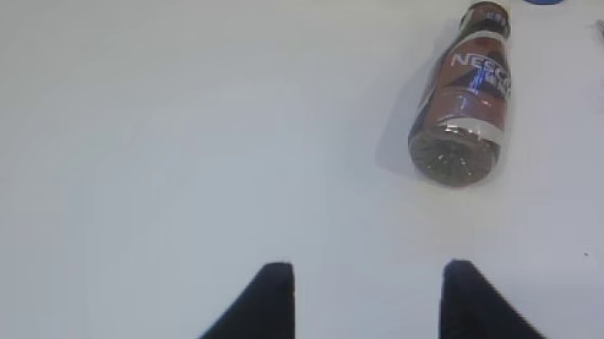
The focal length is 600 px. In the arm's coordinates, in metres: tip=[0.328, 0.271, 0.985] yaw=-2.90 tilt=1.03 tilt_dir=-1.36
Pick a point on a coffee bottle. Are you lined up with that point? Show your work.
Coffee bottle: pixel (464, 96)
Where the gripper would land, going straight down: below the picture
Error right in the picture: about 0.071 m
Error up in the picture: about 0.207 m
Picture right, in the arm's axes = (cos(yaw), sin(yaw)) = (cos(-2.90), sin(-2.90)) = (-0.971, -0.239)
Picture up, in the arm's axes = (-sin(yaw), cos(yaw)) = (0.239, -0.971)
Move = error right * picture right + error up * picture up = 0.071 * (-0.971, -0.239) + 0.207 * (0.239, -0.971) = (-0.019, -0.218) m
Goal = tip + move = (0.328, 0.271) + (-0.019, -0.218) = (0.309, 0.053) m
Distance to move = sqrt((-0.019)^2 + (-0.218)^2) = 0.219 m
Lined up (within 0.02 m)? 0.219 >= 0.02, so no
